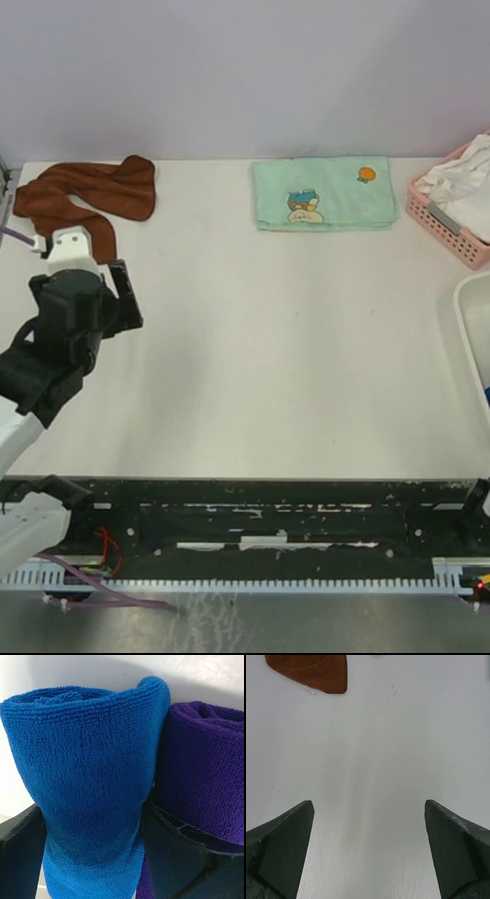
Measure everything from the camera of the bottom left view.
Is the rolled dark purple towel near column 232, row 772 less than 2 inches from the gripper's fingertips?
no
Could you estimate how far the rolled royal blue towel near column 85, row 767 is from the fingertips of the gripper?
2.3 inches
